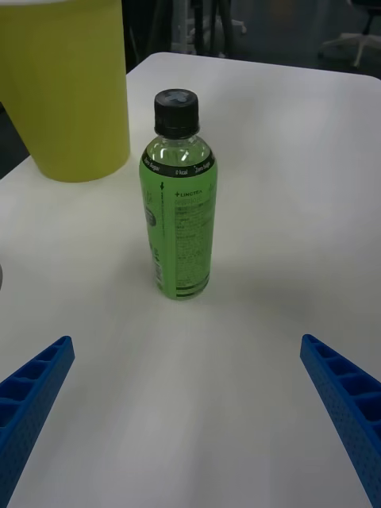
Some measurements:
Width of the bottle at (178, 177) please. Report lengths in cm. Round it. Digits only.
6
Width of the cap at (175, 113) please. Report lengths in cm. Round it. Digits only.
3
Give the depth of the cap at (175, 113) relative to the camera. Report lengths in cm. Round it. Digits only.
20
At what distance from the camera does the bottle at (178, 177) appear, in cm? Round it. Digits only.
23
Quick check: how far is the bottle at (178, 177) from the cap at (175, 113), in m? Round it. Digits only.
0.04
